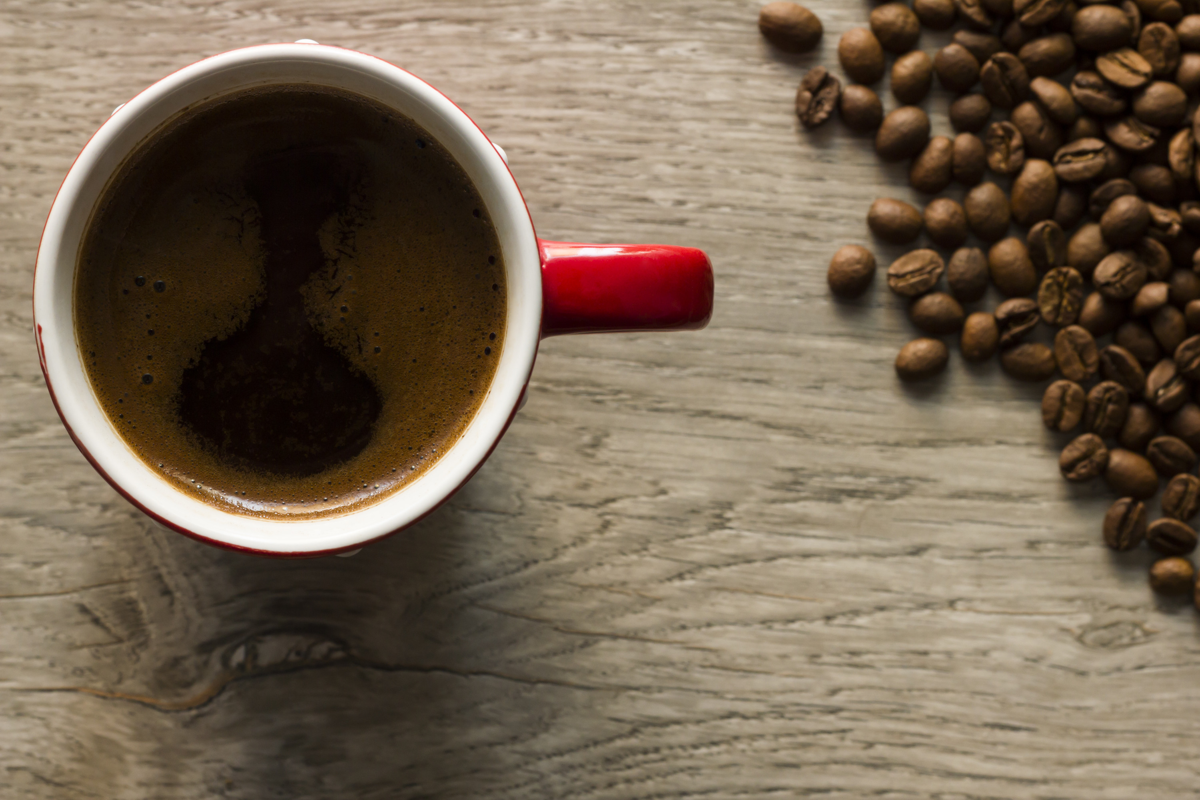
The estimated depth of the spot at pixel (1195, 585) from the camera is 0.265 m.
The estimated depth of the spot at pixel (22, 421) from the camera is 0.247 m.
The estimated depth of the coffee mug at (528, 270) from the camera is 0.197 m.
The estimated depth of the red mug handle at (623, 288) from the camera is 0.195 m.
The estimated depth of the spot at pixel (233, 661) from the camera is 0.253 m.
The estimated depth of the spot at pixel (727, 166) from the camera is 0.258 m.
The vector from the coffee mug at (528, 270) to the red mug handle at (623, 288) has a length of 0.016 m.
